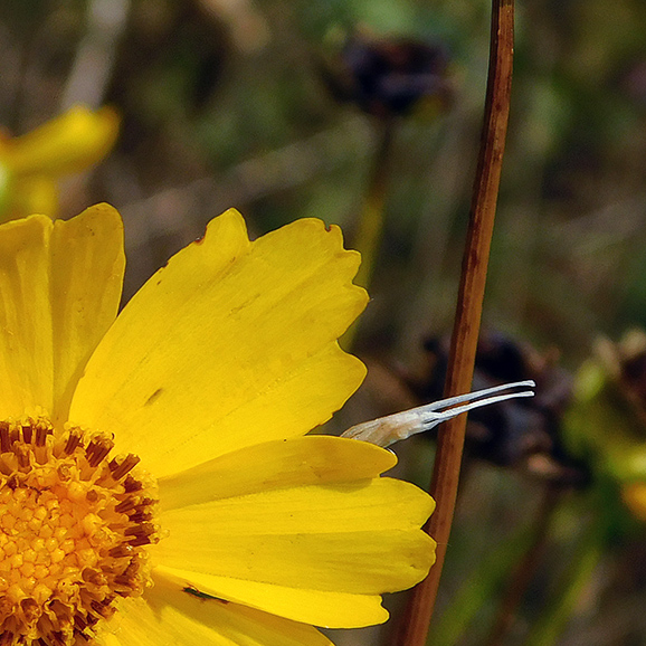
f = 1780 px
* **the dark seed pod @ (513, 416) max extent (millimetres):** 13
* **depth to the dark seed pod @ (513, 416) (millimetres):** 117
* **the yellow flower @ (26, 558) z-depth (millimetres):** 103
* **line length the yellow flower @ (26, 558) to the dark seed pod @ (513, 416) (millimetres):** 36
